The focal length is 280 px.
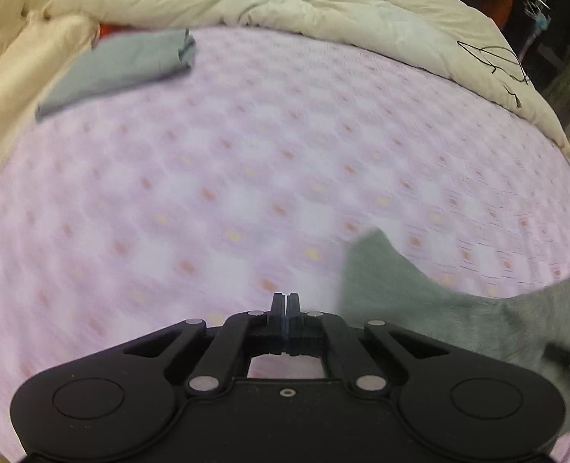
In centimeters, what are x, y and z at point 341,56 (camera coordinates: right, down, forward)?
(11.9, -37.5, 51.2)

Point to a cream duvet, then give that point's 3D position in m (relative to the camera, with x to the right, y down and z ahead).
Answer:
(362, 24), at (0.184, -0.504, 0.530)

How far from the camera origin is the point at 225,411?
0.051 metres

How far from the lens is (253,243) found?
0.862 ft

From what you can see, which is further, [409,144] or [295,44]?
[295,44]

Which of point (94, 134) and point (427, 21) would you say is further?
point (427, 21)

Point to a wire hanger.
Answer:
[491,60]

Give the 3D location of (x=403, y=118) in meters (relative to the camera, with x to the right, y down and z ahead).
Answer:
(0.193, -0.187, 0.408)

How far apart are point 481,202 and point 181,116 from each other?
0.440m

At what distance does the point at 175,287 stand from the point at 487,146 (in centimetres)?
55.2

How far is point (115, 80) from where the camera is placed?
1.202 ft

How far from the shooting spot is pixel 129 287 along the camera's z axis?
22.5 cm

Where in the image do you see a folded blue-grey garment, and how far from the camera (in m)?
(115, 70), 0.386 m

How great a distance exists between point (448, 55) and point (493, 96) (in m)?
0.171

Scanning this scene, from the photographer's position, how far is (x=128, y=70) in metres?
0.381

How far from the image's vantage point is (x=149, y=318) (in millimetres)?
213

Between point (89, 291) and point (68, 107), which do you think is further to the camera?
point (68, 107)

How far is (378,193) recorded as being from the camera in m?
0.314

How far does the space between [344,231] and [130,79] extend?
16.51 inches

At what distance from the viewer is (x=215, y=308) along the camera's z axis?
22.6 centimetres

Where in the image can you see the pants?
(400, 290)
